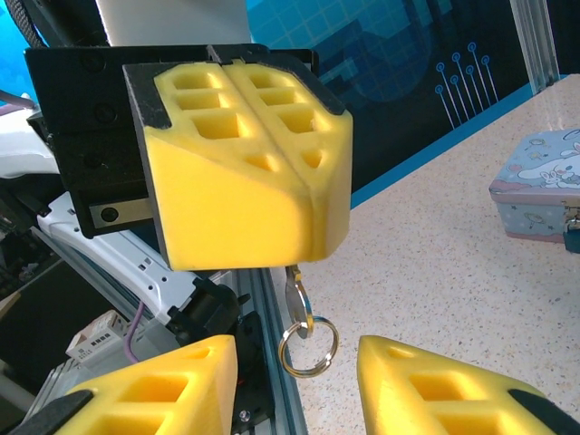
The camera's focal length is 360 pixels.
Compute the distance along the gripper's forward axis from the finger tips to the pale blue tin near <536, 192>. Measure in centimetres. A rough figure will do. approximately 29 centimeters
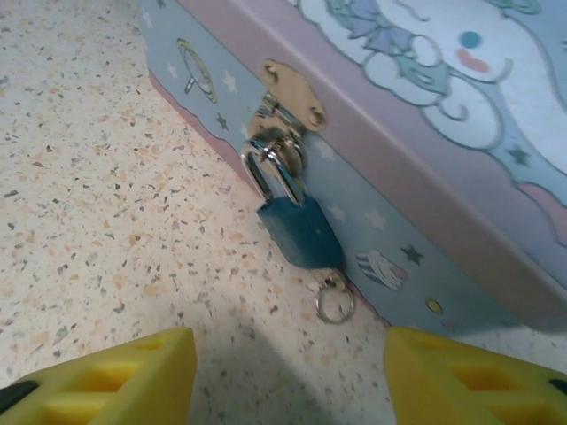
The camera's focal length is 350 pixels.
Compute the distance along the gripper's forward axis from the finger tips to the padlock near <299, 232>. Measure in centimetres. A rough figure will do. approximately 3 centimeters
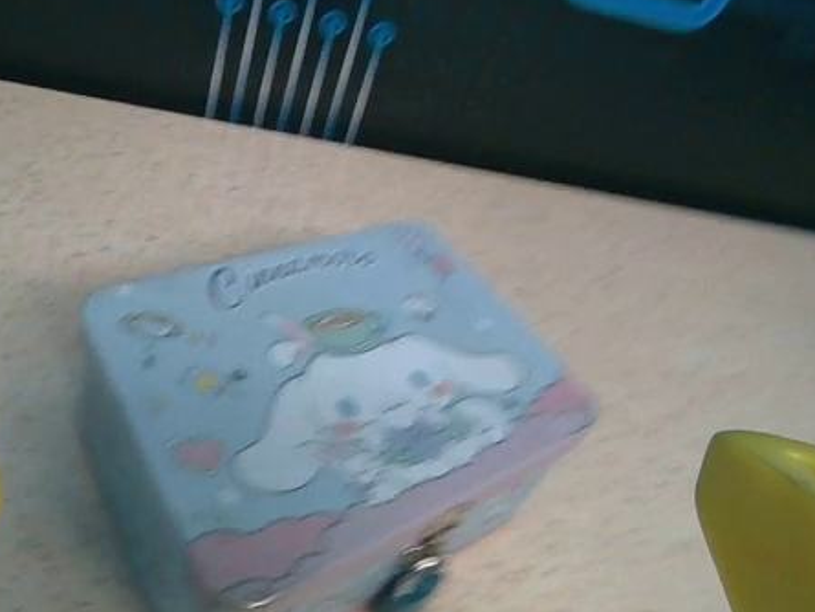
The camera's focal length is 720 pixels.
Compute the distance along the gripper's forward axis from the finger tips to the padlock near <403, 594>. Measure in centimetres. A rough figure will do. approximately 10 centimeters
